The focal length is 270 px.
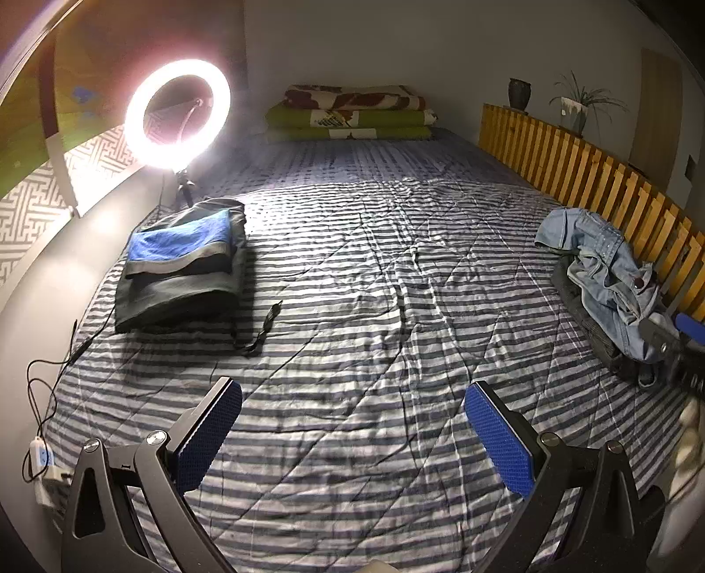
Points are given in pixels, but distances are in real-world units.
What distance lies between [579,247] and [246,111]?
1.801 m

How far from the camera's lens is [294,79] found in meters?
1.242

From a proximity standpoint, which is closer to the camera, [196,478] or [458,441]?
[196,478]

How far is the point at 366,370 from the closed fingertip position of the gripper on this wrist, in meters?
0.216

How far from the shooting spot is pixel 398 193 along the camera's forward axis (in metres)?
0.691

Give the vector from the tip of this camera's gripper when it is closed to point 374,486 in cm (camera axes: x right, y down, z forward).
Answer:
(2.3, 16.5, 10.4)

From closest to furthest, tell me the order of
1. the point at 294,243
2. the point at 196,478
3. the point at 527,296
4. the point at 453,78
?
the point at 196,478 < the point at 527,296 < the point at 294,243 < the point at 453,78

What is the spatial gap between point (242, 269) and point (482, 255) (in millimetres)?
453

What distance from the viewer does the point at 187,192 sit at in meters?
0.576

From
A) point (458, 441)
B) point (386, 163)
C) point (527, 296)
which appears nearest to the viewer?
point (458, 441)

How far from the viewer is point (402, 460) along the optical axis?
0.252 m

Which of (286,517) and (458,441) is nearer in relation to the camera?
(286,517)

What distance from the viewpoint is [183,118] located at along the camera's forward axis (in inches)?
17.30

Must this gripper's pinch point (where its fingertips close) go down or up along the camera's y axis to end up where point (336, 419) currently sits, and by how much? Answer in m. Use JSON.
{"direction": "down", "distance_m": 0.106}

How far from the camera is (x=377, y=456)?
25.6cm

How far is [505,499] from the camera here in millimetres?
202

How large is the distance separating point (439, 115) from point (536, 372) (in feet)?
5.877

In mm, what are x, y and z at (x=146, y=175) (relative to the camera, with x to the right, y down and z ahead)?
(-681, -408, 621)

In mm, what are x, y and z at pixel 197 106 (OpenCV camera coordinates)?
(-380, -468, 445)

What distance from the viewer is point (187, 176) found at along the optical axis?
21.87 inches

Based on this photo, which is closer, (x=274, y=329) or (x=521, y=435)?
(x=521, y=435)

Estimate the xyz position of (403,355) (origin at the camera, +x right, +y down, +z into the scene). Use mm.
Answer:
(68, 76, 351)

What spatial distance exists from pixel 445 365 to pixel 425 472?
0.145 metres

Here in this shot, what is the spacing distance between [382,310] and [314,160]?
81.8 centimetres

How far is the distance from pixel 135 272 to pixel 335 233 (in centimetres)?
40.2

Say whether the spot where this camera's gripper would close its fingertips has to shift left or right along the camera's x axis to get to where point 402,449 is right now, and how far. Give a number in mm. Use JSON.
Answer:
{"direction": "right", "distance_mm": 56}

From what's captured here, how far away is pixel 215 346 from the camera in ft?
1.195
